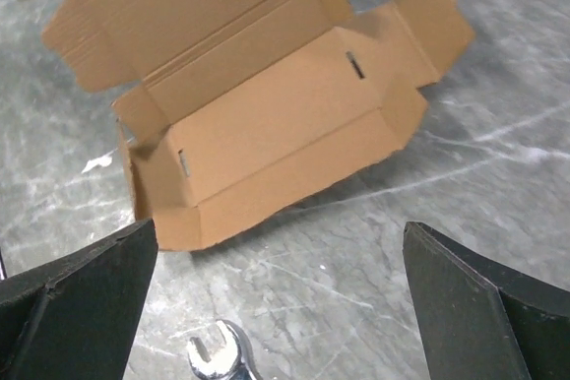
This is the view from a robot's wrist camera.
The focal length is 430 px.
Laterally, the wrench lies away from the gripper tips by 4.5 centimeters left.
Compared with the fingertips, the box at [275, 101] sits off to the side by 1.4 centimeters left.
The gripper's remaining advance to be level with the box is 21.1 centimeters.
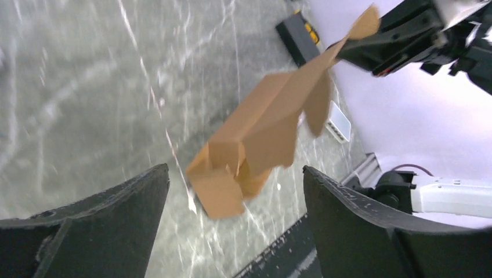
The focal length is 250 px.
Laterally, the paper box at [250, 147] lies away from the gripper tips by 1.1 centimeters right.
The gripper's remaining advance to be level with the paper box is 8.0 centimeters.
